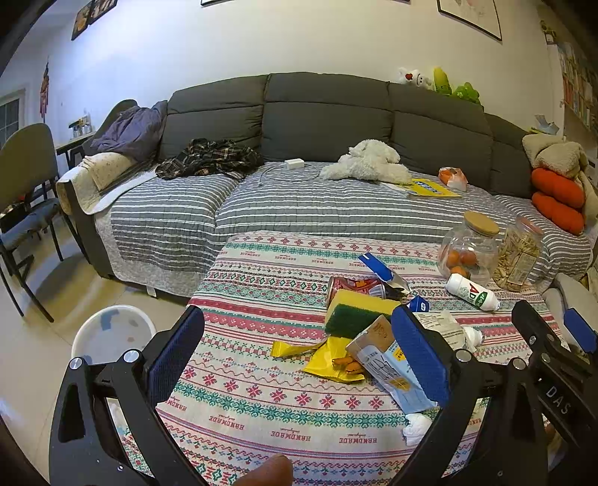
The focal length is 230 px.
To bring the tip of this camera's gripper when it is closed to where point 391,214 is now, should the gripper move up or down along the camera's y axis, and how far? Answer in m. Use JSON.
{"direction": "up", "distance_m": 0.104}

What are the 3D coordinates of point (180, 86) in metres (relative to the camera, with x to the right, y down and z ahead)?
(-0.701, -0.935, 0.991)

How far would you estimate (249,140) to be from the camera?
0.922 m

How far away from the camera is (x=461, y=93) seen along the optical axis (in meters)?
0.816

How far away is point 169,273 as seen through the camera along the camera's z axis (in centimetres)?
63.4

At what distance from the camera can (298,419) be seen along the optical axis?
0.648 ft

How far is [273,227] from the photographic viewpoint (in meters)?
0.527

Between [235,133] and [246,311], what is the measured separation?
85.0 cm

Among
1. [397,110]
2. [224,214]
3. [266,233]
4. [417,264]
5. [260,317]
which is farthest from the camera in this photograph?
[397,110]

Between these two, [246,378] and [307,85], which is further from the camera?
[307,85]

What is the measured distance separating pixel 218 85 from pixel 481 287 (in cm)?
129.7

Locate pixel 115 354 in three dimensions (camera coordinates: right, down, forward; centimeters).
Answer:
(-38.2, 23.0, 32.3)

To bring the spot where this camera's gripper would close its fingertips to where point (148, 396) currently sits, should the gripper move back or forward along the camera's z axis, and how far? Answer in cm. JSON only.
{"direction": "back", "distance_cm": 7.8}

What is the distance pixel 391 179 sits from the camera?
648 millimetres

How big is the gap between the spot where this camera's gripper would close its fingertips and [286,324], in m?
0.201

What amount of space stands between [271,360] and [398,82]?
1280mm

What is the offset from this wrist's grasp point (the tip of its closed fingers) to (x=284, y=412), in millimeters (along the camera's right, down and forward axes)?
(-15, 150, 74)

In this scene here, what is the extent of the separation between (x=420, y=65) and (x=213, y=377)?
147.4 cm

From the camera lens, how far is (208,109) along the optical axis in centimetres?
91.2

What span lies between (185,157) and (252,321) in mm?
800

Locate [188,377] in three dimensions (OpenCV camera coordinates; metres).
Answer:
(-0.138, 0.166, 0.229)

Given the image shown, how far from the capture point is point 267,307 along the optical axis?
1.119 feet

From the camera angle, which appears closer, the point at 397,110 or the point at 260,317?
the point at 260,317

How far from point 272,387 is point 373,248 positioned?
1.099 feet

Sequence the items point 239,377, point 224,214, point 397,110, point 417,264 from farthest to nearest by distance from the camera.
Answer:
point 397,110, point 224,214, point 417,264, point 239,377

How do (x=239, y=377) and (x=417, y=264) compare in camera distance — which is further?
(x=417, y=264)

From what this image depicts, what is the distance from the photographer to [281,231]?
528 millimetres
